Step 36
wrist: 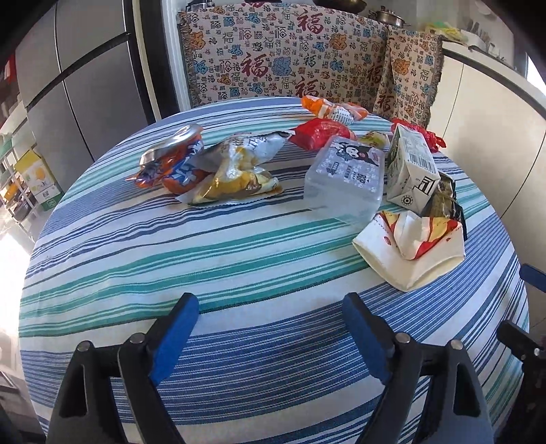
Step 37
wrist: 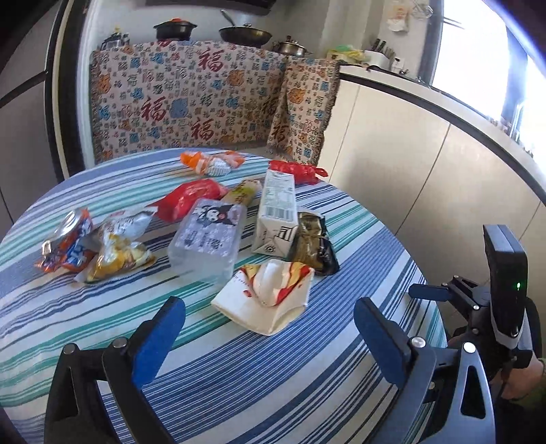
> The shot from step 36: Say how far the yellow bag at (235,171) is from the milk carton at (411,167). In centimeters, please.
roughly 14.1 centimetres
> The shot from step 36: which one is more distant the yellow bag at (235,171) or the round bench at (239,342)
the yellow bag
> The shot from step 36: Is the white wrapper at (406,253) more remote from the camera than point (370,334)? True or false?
true
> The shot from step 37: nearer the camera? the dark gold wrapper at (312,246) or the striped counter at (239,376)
the striped counter
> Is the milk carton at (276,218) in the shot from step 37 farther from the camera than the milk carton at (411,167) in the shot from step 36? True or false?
true
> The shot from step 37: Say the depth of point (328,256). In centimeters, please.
roughly 20.7 centimetres
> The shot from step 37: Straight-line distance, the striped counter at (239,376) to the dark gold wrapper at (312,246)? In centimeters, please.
roughly 14.3 centimetres
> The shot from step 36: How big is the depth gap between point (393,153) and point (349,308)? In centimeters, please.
roughly 8.2 centimetres
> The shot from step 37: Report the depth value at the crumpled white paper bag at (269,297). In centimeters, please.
roughly 17.3 centimetres
